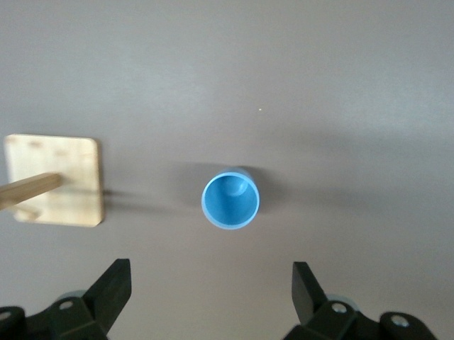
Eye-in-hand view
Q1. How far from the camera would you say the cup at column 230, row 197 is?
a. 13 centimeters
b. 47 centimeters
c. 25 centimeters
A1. b

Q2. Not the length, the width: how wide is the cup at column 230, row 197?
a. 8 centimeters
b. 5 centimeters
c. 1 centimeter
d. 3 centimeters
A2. a

